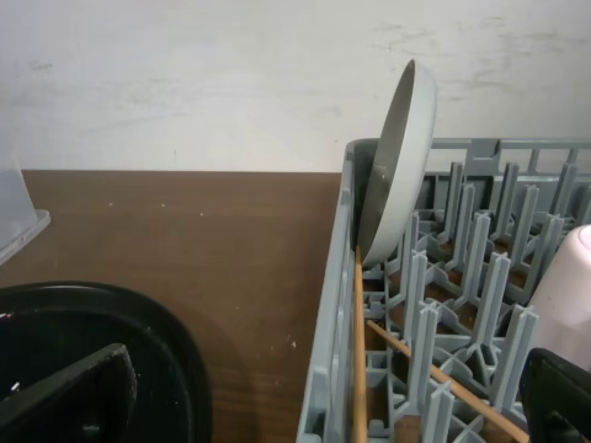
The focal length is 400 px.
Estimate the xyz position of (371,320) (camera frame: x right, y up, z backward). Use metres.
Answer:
(0.062, -0.081, -0.323)

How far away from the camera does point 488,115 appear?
54.7 cm

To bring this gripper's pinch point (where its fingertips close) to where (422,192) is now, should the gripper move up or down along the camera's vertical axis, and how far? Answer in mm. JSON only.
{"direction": "up", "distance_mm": 68}

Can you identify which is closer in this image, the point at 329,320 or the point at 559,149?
the point at 329,320

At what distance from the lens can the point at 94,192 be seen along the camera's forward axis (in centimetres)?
63.5

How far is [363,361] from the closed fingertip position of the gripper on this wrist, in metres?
0.168

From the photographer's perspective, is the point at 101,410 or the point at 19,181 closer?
the point at 101,410

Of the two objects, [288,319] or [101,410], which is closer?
[101,410]

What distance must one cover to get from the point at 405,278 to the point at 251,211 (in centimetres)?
26.9

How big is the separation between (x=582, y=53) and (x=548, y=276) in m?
0.402

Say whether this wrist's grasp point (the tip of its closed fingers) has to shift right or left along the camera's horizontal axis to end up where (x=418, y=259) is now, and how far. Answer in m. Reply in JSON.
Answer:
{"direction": "right", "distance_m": 0.076}

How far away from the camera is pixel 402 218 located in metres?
0.275

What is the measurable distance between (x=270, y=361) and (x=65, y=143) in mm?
585

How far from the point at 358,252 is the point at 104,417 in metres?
0.261

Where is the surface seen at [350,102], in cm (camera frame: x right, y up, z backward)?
(8.1, 17.3, -57.6)

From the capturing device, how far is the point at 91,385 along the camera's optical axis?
0.269 feet

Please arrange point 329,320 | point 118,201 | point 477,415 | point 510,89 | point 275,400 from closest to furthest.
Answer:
point 329,320, point 477,415, point 275,400, point 510,89, point 118,201

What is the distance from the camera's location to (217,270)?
432 millimetres

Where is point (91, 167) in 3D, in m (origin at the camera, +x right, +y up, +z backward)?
(-0.353, 0.093, -0.716)

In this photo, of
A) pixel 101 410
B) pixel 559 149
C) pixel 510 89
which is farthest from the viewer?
pixel 510 89

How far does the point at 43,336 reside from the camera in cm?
36.2

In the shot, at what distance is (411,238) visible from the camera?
32.3cm

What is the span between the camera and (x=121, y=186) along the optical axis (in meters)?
0.647

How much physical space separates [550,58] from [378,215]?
15.68 inches

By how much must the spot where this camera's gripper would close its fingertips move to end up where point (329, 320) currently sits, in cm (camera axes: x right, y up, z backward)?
(1.1, -1.6, -10.6)

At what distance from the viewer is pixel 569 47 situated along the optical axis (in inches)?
19.14

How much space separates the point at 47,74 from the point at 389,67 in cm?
52.6
